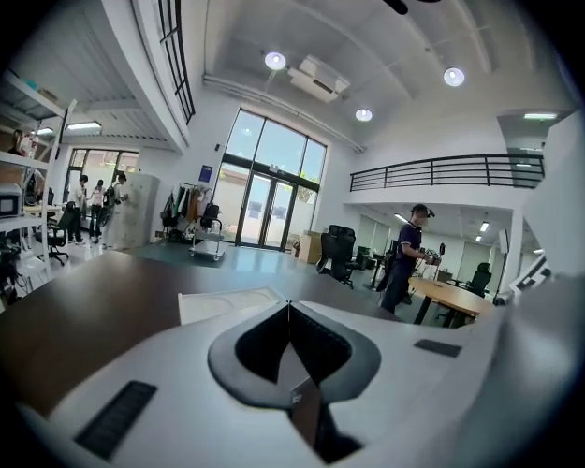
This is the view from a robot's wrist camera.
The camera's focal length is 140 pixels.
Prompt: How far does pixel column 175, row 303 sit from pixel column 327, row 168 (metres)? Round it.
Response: 5.89 m

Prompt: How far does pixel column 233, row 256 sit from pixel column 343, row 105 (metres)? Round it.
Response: 6.57 m

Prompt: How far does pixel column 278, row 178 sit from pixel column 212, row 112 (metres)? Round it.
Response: 3.04 m

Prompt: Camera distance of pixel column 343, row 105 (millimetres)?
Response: 4145 mm

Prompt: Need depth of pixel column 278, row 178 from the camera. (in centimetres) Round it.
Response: 469 cm

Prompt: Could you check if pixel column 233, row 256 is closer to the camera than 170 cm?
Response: no

